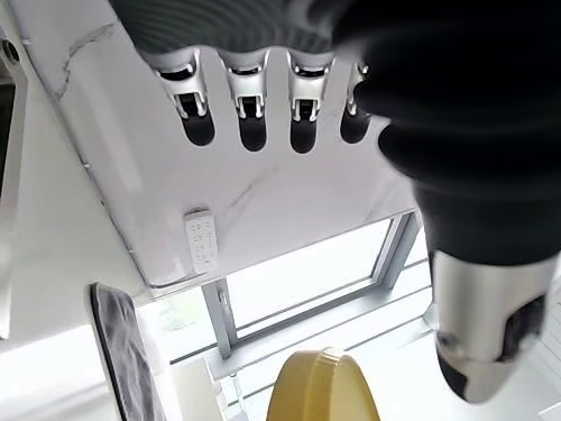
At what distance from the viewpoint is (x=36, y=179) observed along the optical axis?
0.36 meters

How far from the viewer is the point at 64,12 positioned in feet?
1.67

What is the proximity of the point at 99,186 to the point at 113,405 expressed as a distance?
458 millimetres

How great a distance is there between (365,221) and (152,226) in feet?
2.15

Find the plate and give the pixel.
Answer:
(327, 417)

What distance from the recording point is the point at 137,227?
2.544 ft

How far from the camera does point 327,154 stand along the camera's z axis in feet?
2.82

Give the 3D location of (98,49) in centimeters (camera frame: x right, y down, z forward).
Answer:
(-26.7, -23.5, 55.0)

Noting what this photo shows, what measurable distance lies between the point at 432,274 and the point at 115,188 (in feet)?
2.36

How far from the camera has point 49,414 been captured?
214mm

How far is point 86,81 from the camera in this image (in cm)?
57.0

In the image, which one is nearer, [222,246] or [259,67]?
[259,67]

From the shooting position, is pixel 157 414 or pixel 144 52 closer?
pixel 144 52

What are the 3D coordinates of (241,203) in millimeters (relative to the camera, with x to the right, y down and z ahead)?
(-95, -17, 855)

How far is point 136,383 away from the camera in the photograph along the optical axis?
403 millimetres

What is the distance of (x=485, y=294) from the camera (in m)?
0.06

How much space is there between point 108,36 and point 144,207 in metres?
0.32

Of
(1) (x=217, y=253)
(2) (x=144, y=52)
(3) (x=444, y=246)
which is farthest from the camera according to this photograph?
(1) (x=217, y=253)
